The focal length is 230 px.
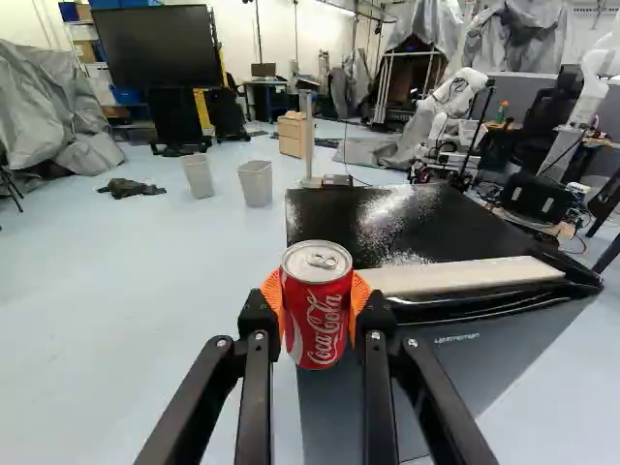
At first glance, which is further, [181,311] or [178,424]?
[181,311]

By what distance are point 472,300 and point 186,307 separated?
1.357 metres

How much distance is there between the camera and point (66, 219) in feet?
6.702

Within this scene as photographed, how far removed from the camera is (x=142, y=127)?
4.609 m

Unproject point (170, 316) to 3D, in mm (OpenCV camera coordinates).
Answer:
(-791, 385, 1213)

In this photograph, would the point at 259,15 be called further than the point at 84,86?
Yes

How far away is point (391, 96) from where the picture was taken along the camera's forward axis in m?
4.944

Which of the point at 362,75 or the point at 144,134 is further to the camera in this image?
the point at 362,75

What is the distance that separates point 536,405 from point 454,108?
2319 mm

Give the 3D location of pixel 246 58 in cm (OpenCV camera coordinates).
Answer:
(-187.3, -472.1, 583.3)

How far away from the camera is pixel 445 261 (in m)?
0.388

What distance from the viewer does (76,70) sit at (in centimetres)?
253.4

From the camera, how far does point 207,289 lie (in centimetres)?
137.9

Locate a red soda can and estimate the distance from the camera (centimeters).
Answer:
(318, 324), 19.0 centimeters

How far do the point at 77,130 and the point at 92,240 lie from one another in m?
2.416

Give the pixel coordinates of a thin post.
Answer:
(310, 144)

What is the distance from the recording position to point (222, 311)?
49.01 inches

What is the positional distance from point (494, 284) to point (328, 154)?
3991mm

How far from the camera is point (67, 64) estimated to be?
2.366m
